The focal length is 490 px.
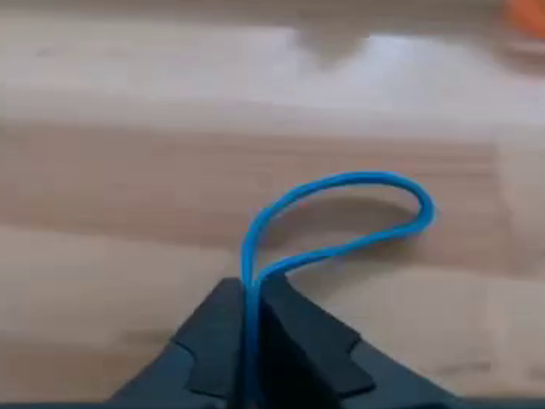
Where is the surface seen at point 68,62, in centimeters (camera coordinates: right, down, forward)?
(-6.1, -4.2, 14.0)

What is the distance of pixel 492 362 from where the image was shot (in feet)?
0.365

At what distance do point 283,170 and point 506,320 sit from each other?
61 millimetres

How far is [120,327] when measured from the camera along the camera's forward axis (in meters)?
0.108

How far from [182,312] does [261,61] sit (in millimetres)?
77

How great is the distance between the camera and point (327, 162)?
13.1 centimetres

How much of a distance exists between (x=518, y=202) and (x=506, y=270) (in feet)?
0.062

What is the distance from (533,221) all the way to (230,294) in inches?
3.15

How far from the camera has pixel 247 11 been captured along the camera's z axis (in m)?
0.153

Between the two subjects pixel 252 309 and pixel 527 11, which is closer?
pixel 252 309

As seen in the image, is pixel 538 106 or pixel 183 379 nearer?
pixel 183 379

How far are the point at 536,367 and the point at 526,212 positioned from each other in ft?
0.121

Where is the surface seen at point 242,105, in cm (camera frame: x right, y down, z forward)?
(-0.9, -2.8, 13.7)

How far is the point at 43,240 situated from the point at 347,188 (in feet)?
0.254

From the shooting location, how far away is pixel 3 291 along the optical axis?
0.358 feet

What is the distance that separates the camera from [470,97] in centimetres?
14.3

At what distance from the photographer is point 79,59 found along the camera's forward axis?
5.56 inches

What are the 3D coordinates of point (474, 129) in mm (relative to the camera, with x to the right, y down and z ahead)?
(53, -20, 138)

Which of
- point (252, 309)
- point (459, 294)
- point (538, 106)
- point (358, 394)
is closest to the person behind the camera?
point (358, 394)

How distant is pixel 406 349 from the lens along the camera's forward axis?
11.1cm

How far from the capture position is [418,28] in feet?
0.504

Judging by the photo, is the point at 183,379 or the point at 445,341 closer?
the point at 183,379

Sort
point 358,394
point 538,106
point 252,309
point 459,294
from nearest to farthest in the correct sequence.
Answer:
point 358,394, point 252,309, point 459,294, point 538,106
